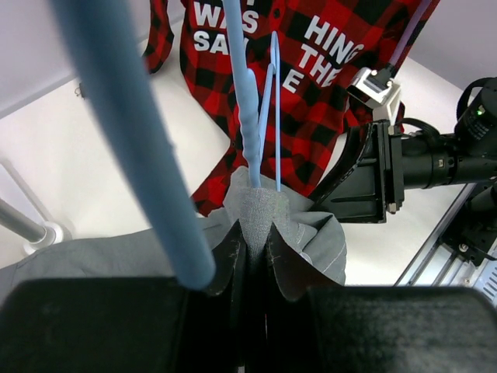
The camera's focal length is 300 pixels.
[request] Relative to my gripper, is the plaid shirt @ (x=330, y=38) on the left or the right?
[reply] Right.
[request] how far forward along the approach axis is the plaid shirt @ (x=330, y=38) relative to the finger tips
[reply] 0.39 meters.
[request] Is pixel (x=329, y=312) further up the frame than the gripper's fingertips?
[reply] No.
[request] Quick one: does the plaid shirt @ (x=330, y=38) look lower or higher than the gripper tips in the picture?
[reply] Higher.
